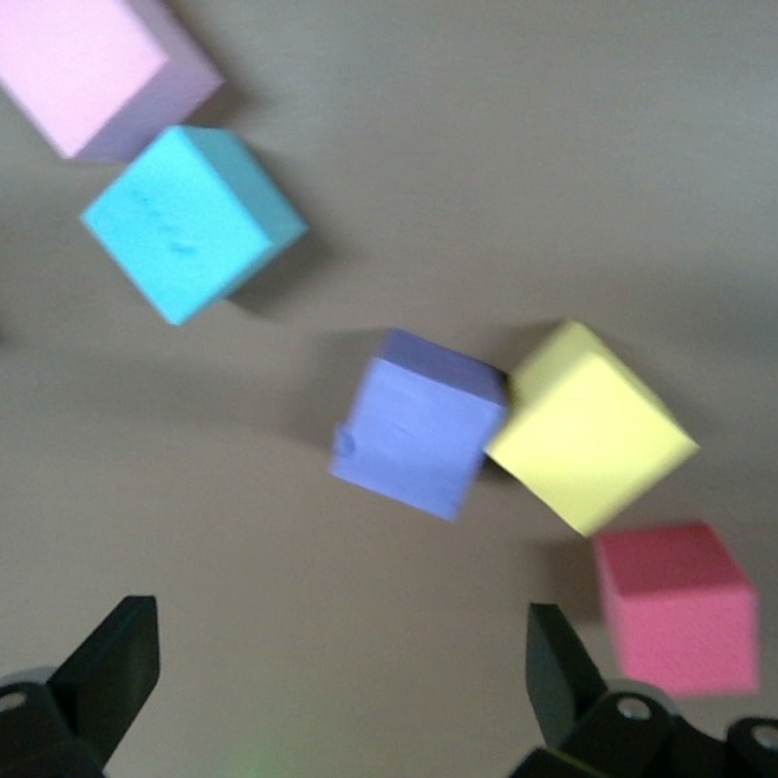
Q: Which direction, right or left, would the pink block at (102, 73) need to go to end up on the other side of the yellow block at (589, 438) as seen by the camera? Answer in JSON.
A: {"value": "right"}
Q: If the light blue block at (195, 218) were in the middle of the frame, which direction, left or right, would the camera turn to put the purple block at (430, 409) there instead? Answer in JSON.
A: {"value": "right"}
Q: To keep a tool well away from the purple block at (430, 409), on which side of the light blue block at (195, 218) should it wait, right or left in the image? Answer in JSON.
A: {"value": "left"}
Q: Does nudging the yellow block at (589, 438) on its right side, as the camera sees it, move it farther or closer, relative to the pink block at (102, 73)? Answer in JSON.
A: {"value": "closer"}
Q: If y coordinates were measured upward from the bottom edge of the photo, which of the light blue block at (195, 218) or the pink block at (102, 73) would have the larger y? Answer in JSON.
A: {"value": "the pink block"}
